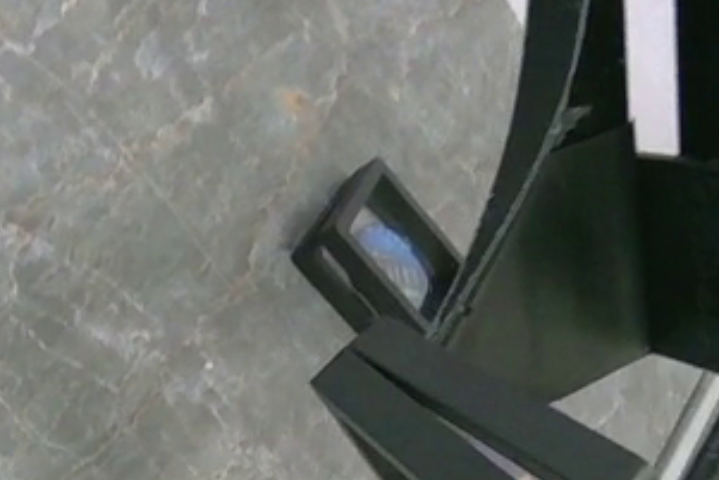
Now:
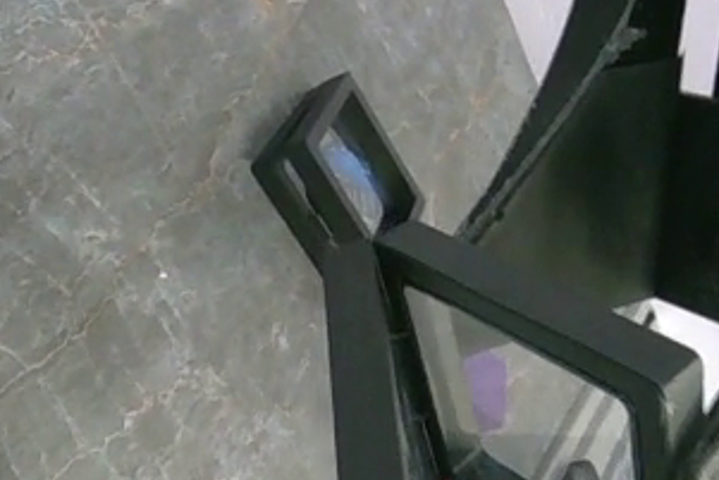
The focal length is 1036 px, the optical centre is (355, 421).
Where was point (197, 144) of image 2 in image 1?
[234, 243]
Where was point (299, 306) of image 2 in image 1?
hidden
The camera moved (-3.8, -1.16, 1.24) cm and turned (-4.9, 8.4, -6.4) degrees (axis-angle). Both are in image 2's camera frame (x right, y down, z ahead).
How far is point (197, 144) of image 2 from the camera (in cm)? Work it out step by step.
In image 1: (234, 243)
Lens distortion: small
Without the rotation = (234, 243) rotated by (4.9, -8.4, 6.4) degrees = (99, 122)
Shift in x = 99 - 197 = -98 px
Pixels from centre = 99 - 355 = -256 px
Depth = (focal length * move right - pixels from centre * move ahead) / shift = (1036 * (-3.8) - (-256) * 1.24) / (-98) = (-3936.8 - (-317.44)) / (-98) = -3619.36 / (-98) = 36.9 cm
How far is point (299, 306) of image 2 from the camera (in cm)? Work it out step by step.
In image 1: hidden, so can't triangulate
Depth: about 40.7 cm
